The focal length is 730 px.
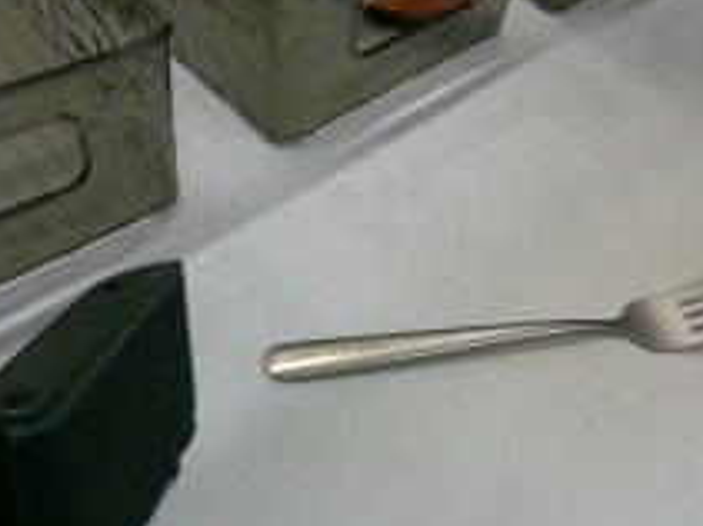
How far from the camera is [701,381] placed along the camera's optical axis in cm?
25.5

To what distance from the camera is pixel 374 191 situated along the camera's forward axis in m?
0.29

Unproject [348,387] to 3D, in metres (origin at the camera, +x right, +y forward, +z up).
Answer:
(-0.001, 0.238, -0.041)

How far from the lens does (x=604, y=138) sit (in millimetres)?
328

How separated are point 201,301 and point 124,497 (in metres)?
0.17

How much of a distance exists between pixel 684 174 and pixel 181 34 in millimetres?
231

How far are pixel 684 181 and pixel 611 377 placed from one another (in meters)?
0.12

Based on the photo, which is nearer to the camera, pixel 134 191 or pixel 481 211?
pixel 134 191

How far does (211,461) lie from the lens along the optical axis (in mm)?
219

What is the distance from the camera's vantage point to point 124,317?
0.08 m

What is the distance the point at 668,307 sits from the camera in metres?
0.27

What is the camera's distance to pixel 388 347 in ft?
0.81

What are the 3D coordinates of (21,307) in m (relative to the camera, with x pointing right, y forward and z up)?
(-0.107, 0.243, -0.015)

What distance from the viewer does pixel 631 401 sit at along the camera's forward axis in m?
0.25

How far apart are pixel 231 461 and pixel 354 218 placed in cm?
10.5

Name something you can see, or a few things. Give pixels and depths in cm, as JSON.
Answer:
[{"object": "steel fork", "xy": [481, 337], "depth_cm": 25.2}]

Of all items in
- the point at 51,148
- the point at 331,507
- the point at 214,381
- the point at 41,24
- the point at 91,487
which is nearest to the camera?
the point at 91,487

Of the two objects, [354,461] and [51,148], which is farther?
[51,148]
